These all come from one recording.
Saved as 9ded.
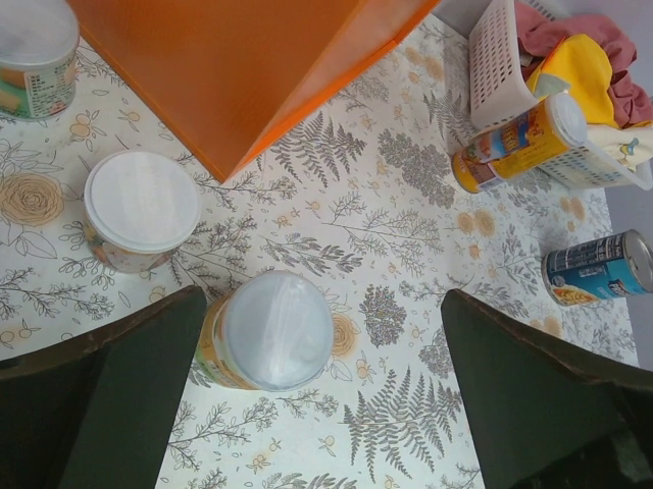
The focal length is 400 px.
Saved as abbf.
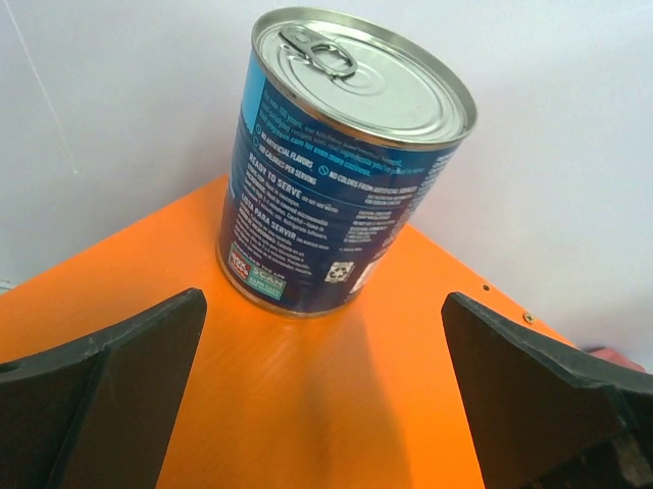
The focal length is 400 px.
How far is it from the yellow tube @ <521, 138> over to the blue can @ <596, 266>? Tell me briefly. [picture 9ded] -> About 20.9 centimetres apart.
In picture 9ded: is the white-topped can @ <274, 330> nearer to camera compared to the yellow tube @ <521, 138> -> yes
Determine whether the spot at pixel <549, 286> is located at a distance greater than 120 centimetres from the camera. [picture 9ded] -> no
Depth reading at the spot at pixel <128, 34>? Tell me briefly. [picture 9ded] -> I'd estimate 28.4 centimetres.
